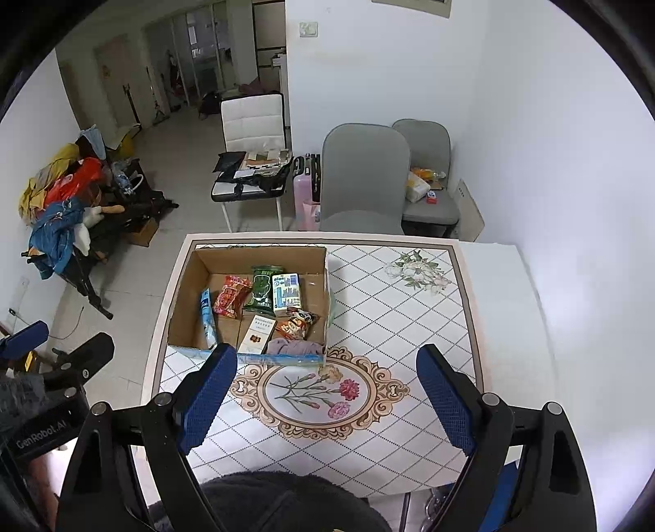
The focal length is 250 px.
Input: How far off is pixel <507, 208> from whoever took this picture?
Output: About 83.2 cm.
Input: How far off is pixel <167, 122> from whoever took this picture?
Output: About 309.4 cm.
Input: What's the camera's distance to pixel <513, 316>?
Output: About 60.7 cm.
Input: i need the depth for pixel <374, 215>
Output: About 119.1 cm.
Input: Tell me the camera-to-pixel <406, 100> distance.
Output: About 106.7 cm.
